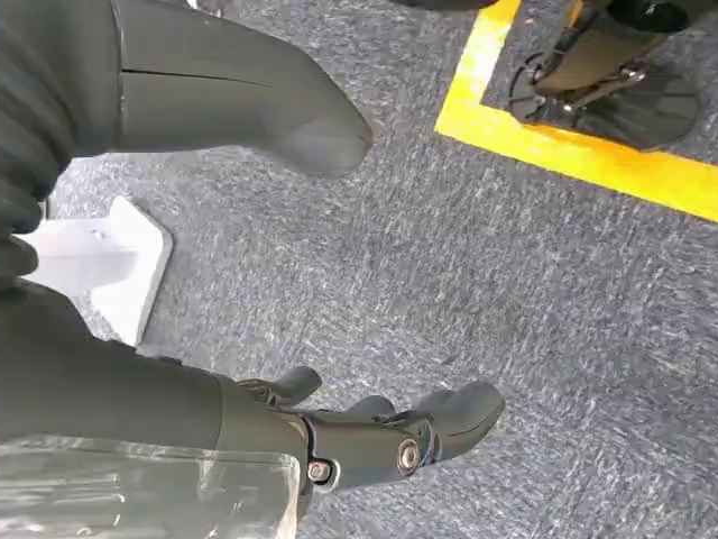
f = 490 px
As for point x=708, y=207 and point x=402, y=256, the farther away is point x=402, y=256.
The z-distance from the camera to point x=256, y=207 is 40.2 in.
Of point x=666, y=101 and point x=379, y=56, the one with the larger depth is point x=379, y=56.
A straight line from point x=666, y=101 to point x=256, y=207 would be 29.2 in long.
Measured from the camera, the closer of point x=126, y=295 and point x=594, y=383 is point x=594, y=383.
